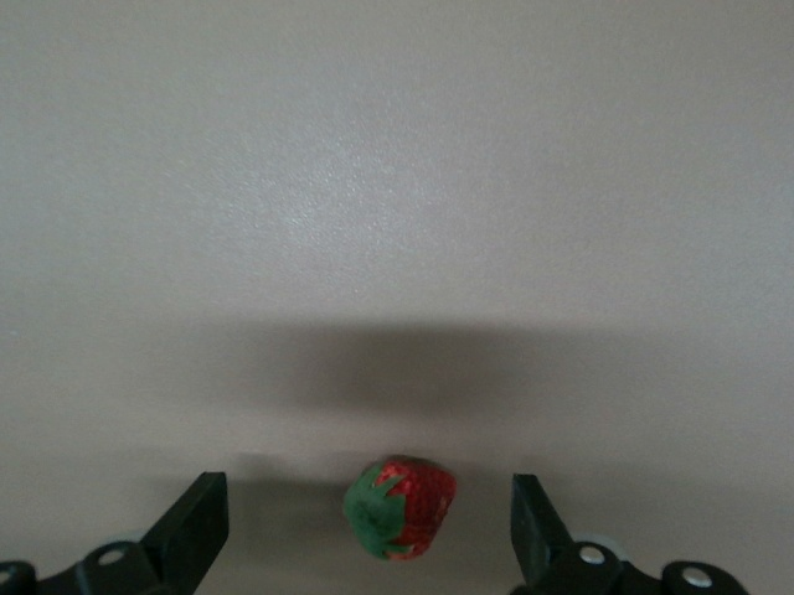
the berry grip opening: 30 millimeters.
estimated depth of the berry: 145 millimeters.
